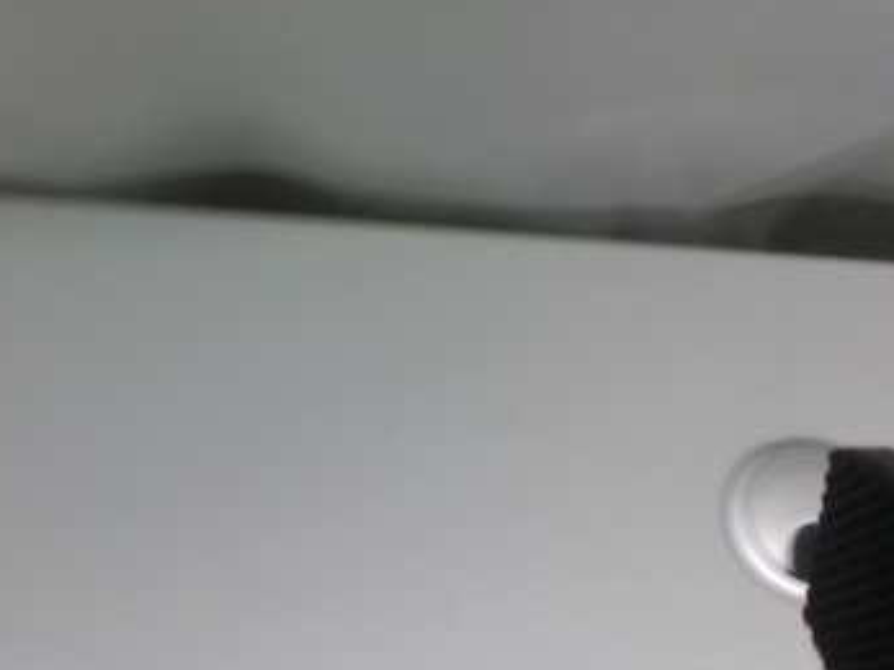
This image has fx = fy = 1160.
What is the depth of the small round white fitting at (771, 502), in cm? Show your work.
True size ≈ 4.9 cm
Opposite edges: (758, 578), (783, 439)
Apparent size = √((783 − 758)² + (578 − 439)²) = 141 px
Distance from the camera = focal length × true size / apparent size = 1160 × 4.9 / 141 = 40.3 cm
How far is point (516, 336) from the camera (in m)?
0.425
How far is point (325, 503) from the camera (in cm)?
39.8
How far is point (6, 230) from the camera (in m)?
0.455
